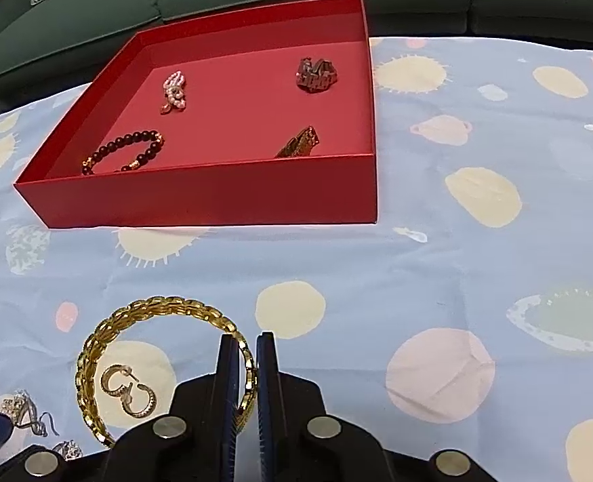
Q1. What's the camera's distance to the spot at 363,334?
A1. 18.9 centimetres

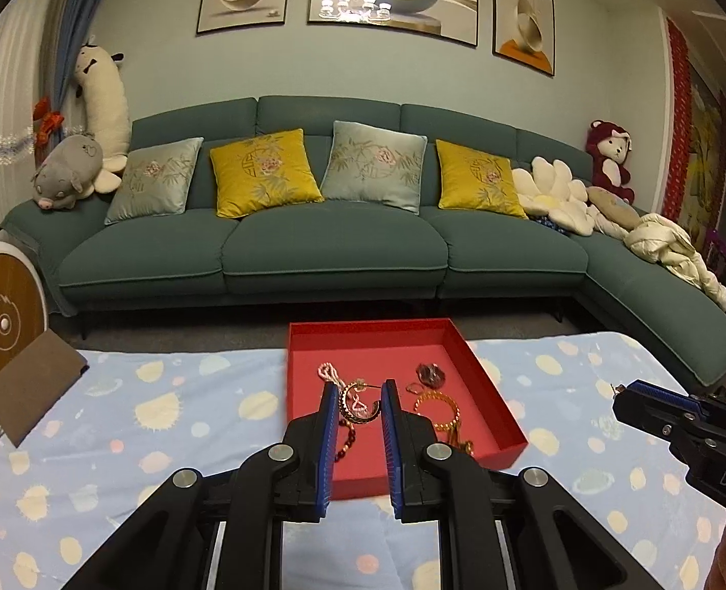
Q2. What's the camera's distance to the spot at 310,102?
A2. 132.5 centimetres

